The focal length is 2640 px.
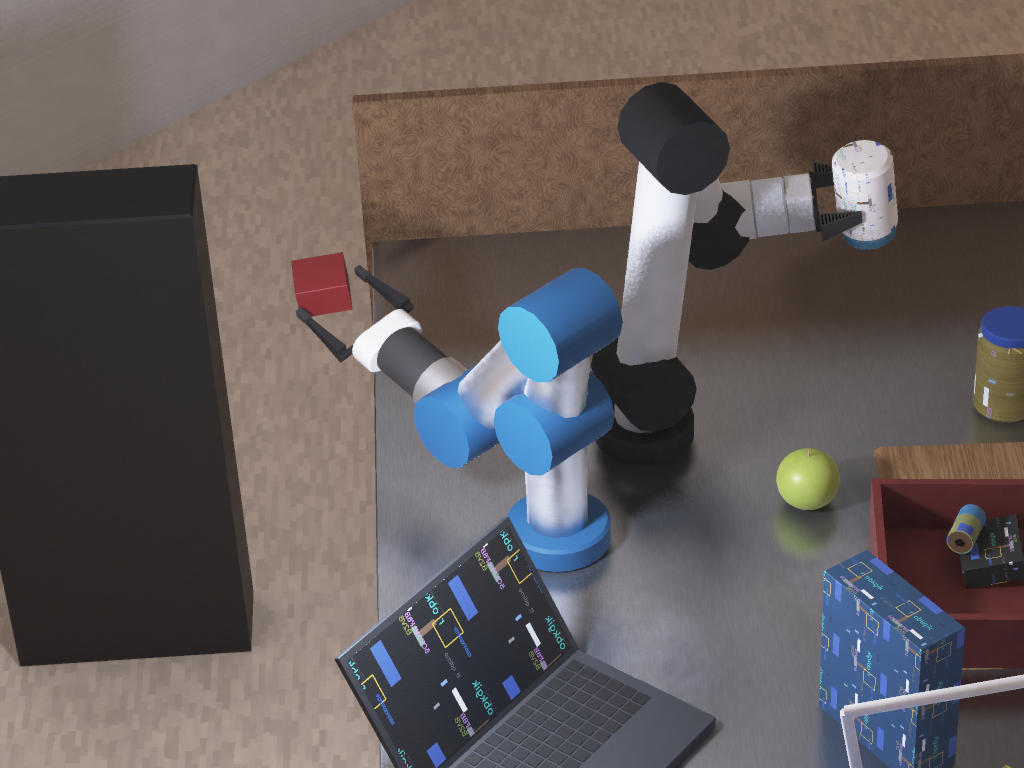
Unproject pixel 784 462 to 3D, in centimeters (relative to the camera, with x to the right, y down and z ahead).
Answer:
(34.1, 9.8, 329.9)

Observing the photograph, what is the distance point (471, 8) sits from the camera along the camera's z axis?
230.42 inches

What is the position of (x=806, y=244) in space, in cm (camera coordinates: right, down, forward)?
(42.5, -20.1, 380.5)

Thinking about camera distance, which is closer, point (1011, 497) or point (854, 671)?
point (854, 671)

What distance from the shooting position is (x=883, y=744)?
293.7 cm

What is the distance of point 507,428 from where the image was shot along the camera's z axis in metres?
3.163

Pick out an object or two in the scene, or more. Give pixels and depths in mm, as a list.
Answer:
- box [889, 660]: 2861 mm
- battery [966, 529]: 3159 mm

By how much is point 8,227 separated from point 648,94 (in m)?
0.997

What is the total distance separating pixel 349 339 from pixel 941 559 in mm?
1838

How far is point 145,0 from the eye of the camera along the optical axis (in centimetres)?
531.3

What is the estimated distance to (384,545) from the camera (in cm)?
329.7

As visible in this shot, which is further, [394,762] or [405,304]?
[405,304]

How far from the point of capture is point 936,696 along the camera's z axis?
8.114 ft

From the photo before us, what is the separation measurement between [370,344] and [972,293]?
900mm

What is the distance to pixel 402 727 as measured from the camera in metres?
2.924

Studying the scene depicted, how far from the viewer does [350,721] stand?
13.203 ft

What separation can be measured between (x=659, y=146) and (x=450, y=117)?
660 millimetres
